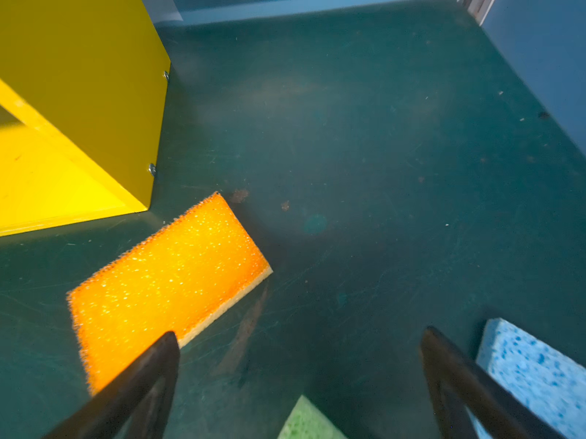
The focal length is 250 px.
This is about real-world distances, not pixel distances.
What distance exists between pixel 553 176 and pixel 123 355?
339mm

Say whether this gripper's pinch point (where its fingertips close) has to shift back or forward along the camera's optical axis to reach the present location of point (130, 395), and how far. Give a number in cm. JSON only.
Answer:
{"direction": "back", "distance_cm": 2.4}

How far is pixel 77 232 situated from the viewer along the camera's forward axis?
0.204 metres

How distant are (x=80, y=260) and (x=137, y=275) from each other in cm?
6.9

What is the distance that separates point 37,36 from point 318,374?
0.232m

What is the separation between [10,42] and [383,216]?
0.760 ft

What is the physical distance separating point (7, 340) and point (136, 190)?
123 millimetres

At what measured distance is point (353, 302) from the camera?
0.562ft

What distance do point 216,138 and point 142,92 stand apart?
0.073 meters

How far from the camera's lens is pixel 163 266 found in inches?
6.57

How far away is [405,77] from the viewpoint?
263 mm

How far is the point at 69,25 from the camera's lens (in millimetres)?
143

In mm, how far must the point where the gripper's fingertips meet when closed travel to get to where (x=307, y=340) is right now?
73

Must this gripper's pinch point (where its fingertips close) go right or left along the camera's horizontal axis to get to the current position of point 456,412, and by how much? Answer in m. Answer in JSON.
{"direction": "right", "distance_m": 0.053}

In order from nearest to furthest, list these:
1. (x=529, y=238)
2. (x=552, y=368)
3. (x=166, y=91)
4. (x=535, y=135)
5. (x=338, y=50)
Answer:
(x=552, y=368) < (x=529, y=238) < (x=535, y=135) < (x=166, y=91) < (x=338, y=50)

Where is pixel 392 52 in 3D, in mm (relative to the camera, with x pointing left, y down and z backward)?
(-118, -186, -282)

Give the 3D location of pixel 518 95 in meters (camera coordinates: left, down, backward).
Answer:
(-0.230, -0.118, -0.244)

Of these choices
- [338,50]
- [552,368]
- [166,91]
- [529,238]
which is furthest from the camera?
[338,50]

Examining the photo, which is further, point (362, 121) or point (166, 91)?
point (166, 91)

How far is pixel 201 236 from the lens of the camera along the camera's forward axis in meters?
0.175

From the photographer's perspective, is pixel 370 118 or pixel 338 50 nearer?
pixel 370 118

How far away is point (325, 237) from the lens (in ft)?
0.628

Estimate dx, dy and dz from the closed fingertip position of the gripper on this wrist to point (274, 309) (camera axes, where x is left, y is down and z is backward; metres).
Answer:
(0.012, 0.012, -0.075)

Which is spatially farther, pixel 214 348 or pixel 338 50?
pixel 338 50

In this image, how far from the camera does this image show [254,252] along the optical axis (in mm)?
169

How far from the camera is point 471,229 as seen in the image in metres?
0.188

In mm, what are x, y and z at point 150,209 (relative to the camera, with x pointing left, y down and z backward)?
(121, -9, -209)
